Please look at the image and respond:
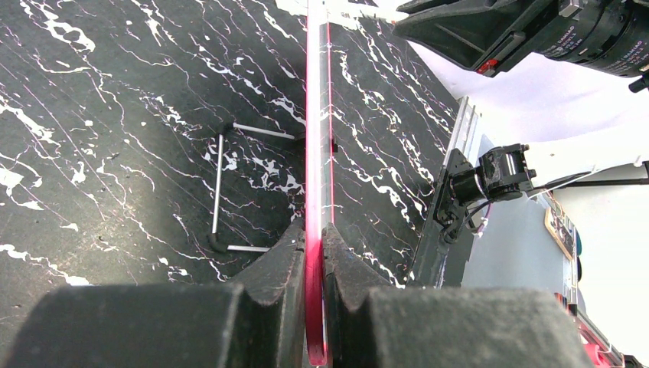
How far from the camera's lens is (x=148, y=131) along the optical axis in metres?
0.35

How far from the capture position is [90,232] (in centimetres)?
29.4

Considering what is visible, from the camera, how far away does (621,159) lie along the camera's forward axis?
0.47 metres

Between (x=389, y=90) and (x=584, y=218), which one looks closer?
(x=389, y=90)

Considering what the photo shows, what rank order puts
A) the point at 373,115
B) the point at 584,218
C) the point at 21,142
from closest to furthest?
the point at 21,142, the point at 373,115, the point at 584,218

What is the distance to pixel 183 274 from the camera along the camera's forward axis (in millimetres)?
330

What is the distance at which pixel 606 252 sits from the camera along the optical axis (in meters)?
1.20

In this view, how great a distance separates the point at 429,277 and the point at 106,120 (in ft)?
1.64

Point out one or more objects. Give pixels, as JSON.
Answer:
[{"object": "thin wire stand", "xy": [221, 188]}]

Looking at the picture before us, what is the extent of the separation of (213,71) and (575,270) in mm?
1068

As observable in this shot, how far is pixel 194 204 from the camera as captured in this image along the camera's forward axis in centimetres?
35.6

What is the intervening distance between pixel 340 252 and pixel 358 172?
0.43 m

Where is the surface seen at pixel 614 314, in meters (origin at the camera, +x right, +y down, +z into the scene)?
(1.020, 0.438, 1.123)

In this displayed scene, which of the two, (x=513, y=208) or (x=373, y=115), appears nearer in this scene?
(x=373, y=115)

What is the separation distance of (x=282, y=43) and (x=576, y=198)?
1.34 metres

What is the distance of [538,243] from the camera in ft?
2.72

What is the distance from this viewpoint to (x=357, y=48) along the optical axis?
612 millimetres

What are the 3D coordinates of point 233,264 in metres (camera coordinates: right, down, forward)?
(-0.094, 0.084, 0.362)
